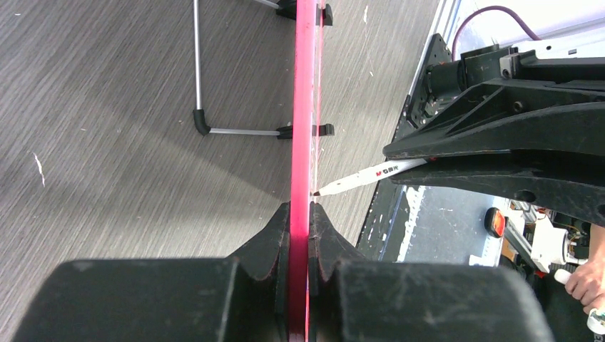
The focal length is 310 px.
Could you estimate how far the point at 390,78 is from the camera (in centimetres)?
51.1

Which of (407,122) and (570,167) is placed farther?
(407,122)

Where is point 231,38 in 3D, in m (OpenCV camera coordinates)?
(-0.075, -0.143, 0.327)

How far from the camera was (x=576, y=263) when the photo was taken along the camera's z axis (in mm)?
952

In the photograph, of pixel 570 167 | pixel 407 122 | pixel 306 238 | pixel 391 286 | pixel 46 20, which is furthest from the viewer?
pixel 407 122

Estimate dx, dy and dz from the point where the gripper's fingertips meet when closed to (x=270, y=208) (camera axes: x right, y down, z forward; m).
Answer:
(-0.035, 0.024, 0.216)

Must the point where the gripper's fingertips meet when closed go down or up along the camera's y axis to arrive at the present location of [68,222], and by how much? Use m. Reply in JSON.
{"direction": "down", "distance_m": 0.022}

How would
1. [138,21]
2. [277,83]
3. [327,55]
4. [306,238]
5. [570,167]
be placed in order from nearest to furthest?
[306,238]
[570,167]
[138,21]
[277,83]
[327,55]

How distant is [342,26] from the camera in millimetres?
434

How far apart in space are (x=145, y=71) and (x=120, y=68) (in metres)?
0.020

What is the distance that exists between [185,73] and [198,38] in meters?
0.038

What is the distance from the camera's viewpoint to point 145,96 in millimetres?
275

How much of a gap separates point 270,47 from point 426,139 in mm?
237

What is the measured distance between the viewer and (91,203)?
0.826 ft

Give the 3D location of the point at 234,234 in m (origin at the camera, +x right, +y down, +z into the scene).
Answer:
(-0.074, 0.067, 0.336)

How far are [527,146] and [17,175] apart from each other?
0.328 metres

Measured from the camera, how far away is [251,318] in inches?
2.18

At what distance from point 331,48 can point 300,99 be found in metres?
0.354

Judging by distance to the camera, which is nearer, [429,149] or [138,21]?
[429,149]

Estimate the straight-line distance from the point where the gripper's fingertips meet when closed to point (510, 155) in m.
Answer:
0.129

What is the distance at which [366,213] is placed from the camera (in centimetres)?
47.8

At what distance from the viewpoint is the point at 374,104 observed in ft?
1.591

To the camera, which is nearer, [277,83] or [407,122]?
[277,83]

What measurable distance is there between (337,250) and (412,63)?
548 millimetres

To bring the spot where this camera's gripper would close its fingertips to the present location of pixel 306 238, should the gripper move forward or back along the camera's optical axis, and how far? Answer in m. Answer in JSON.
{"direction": "back", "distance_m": 0.050}

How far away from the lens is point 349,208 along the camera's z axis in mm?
453

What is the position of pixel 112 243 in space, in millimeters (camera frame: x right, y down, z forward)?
(-163, 60, 262)
